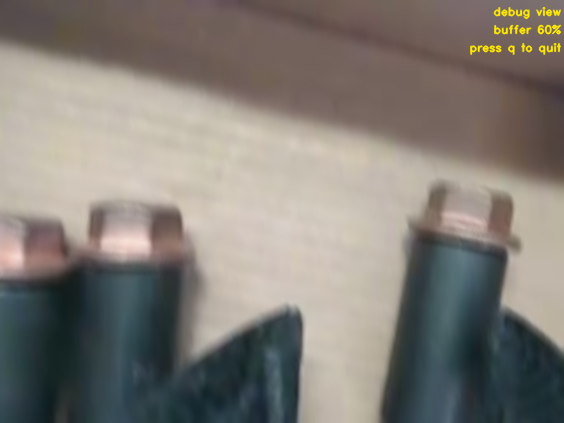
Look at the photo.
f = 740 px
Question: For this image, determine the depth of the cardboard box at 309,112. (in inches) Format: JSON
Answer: {"result_in": 5.7}

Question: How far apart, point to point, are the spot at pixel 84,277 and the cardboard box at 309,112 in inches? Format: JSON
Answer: {"result_in": 2.0}

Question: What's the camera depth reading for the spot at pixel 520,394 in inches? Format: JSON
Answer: {"result_in": 4.1}

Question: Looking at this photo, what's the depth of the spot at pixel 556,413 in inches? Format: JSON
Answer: {"result_in": 3.9}

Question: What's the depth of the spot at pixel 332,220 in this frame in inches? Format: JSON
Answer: {"result_in": 5.7}

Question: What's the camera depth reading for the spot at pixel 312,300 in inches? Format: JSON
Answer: {"result_in": 5.7}

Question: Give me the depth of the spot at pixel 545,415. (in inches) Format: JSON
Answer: {"result_in": 3.9}

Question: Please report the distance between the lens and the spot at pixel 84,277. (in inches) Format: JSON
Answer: {"result_in": 5.0}

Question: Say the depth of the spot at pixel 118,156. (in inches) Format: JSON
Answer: {"result_in": 5.6}

